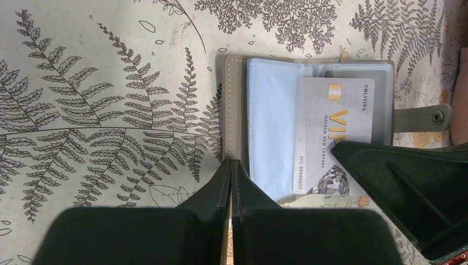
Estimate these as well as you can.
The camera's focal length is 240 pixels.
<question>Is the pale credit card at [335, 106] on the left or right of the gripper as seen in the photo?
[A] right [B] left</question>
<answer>[A] right</answer>
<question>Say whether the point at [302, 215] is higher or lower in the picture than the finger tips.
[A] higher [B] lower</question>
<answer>[B] lower</answer>
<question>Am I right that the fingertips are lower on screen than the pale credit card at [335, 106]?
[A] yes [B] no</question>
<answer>[A] yes</answer>
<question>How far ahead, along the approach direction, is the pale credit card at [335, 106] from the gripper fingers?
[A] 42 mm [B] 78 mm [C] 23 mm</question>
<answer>[A] 42 mm</answer>
